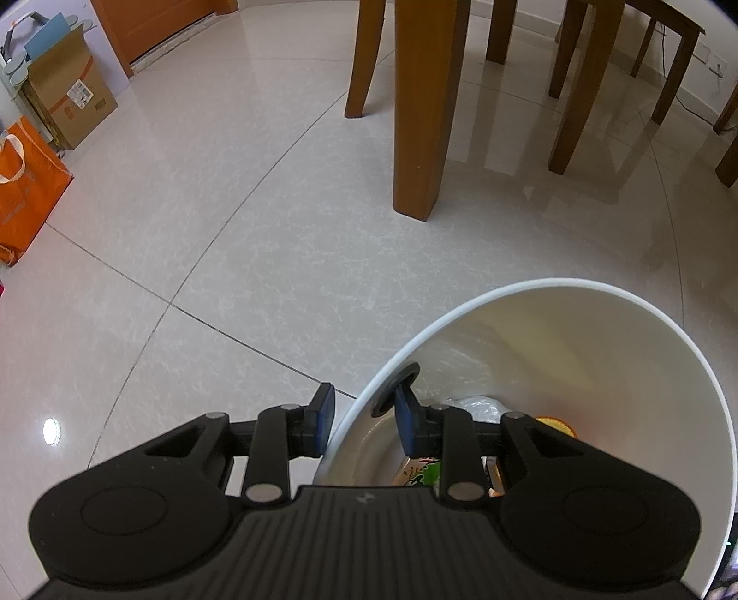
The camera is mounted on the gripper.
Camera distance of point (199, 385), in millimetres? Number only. 396
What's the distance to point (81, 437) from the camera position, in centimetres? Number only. 35.8
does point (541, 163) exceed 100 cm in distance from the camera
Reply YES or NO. NO.
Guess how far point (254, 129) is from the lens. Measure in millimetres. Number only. 623
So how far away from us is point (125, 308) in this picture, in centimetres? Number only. 45.4
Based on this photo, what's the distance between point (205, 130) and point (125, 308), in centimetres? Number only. 42.9
